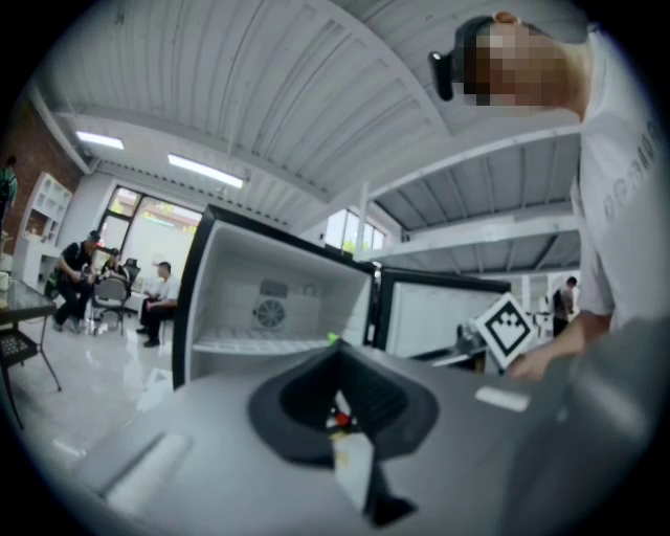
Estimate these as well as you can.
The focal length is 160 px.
point (471, 178) z-depth (cm): 65.0
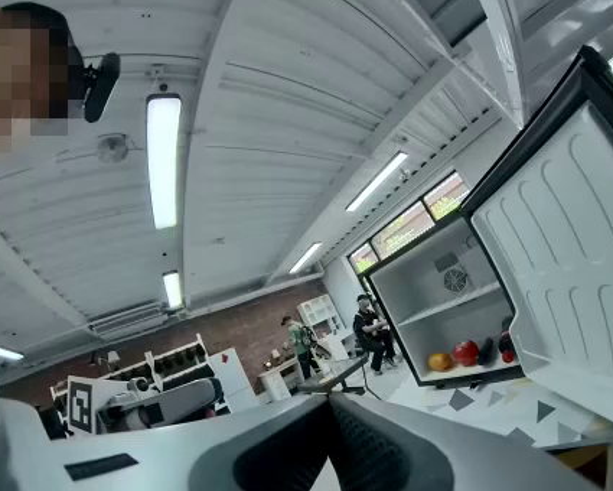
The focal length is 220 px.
point (251, 197) z-depth (cm): 271.4
